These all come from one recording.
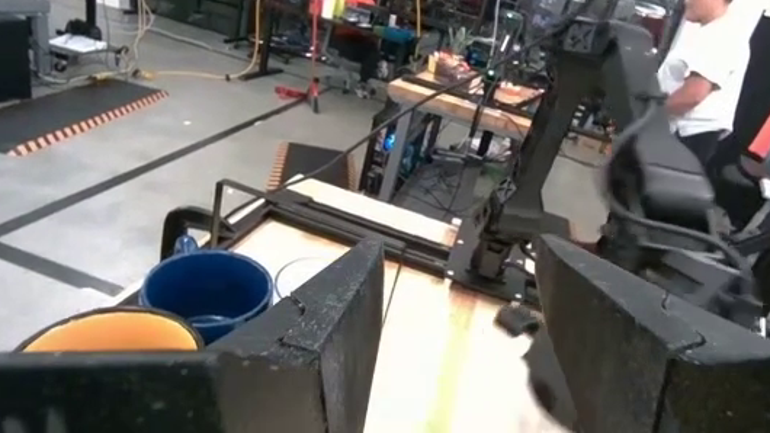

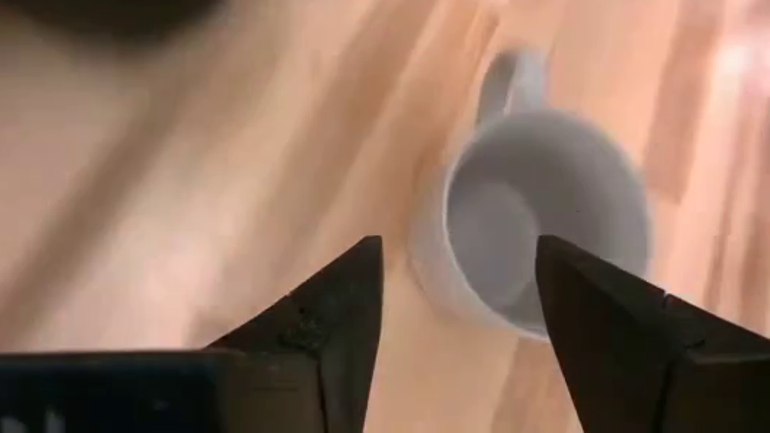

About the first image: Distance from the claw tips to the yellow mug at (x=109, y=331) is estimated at 34.1 cm.
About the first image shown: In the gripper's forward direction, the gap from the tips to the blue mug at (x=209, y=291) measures 29.4 cm.
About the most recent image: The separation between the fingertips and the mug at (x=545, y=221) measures 20.6 cm.
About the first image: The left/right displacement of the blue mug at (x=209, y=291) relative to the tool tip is 21.5 cm left.
